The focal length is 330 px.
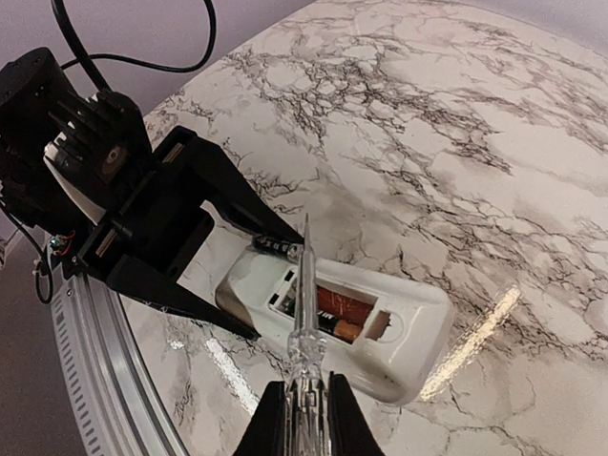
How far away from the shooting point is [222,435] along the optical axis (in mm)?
226

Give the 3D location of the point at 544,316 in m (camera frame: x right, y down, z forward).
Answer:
(0.183, 0.067, 0.198)

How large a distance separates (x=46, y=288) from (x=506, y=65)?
72.9 cm

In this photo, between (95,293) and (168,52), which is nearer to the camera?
(95,293)

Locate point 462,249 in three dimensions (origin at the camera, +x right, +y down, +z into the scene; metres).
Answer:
(0.130, 0.018, 0.248)

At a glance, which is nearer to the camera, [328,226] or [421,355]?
[421,355]

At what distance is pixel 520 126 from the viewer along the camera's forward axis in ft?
0.94

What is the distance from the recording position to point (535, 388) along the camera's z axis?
175mm

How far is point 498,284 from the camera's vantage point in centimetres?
22.4

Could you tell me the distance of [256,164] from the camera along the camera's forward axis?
37.3cm

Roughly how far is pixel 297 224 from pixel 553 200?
0.24 meters

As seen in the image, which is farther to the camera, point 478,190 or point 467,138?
point 467,138

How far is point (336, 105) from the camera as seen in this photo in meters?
0.39

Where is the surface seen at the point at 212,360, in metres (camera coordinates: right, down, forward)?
(-0.080, 0.116, 0.265)

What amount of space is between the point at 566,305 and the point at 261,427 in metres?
0.25

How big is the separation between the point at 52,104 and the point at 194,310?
0.14m

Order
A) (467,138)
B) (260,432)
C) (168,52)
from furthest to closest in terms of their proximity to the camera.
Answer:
(168,52), (467,138), (260,432)

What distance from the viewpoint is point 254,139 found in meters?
0.40

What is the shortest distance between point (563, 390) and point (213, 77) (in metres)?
0.64

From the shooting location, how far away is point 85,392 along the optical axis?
0.916ft

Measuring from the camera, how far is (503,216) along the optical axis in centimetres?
24.9

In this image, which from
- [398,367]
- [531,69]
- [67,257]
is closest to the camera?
[398,367]

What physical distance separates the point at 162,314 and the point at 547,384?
345 mm
